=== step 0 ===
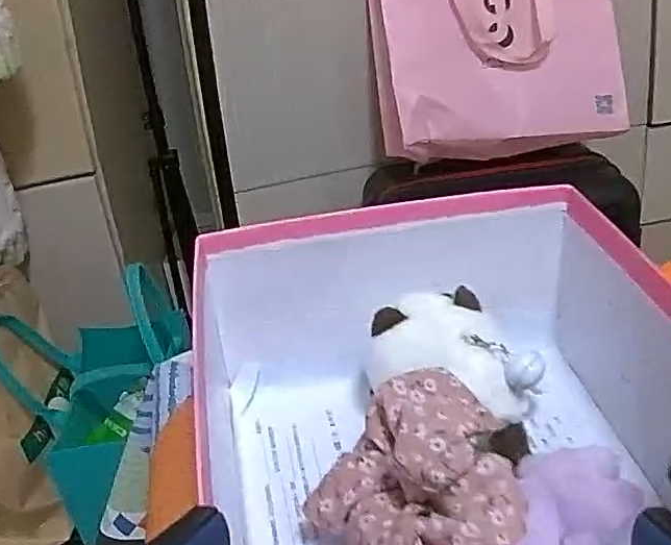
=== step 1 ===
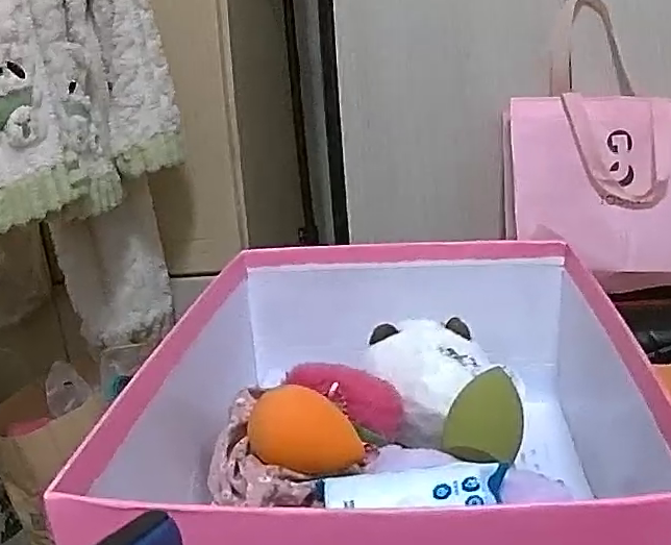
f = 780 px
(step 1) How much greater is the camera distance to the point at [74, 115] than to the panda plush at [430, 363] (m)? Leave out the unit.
0.586

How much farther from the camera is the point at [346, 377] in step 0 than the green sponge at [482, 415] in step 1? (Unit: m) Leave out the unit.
0.076

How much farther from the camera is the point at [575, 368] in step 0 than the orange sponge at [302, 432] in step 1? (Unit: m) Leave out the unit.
0.088

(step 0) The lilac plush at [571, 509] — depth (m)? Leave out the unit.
0.309

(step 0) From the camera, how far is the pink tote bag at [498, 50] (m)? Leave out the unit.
0.964

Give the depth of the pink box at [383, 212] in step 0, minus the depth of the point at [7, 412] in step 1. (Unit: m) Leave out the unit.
-0.731

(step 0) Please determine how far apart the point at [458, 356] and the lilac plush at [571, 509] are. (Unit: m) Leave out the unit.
0.093

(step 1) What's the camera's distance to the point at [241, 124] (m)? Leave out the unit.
1.261

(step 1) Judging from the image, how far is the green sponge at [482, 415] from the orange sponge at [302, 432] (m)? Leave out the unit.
0.092

